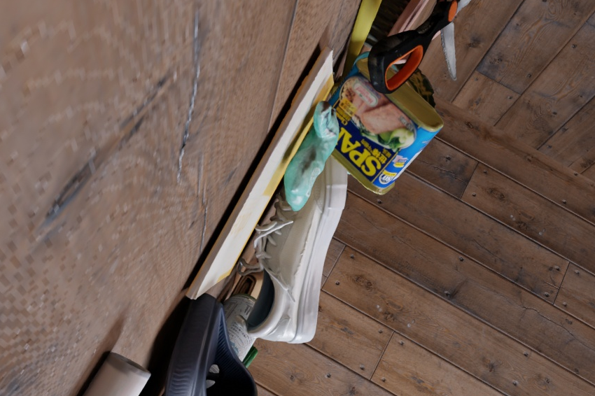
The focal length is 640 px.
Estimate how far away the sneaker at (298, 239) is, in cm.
69.3
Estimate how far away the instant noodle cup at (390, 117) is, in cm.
74.3
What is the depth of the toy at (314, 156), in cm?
55.2
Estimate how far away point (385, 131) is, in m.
0.576
